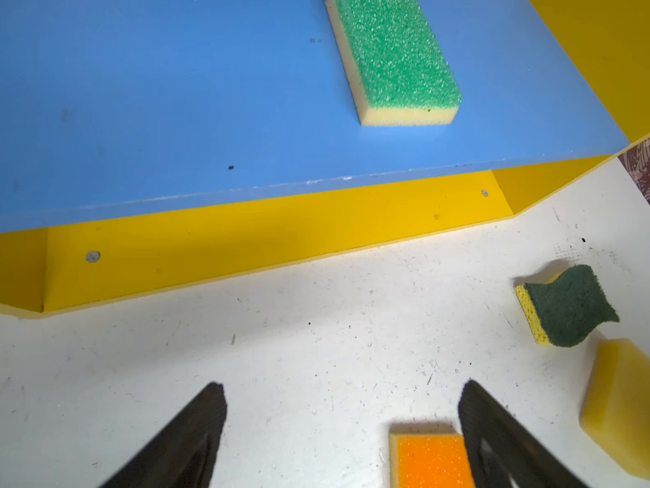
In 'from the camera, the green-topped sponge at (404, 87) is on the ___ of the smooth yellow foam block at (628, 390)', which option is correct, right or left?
left
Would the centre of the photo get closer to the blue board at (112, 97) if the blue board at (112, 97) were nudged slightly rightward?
yes
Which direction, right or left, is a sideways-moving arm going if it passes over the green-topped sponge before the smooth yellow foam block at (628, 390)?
right
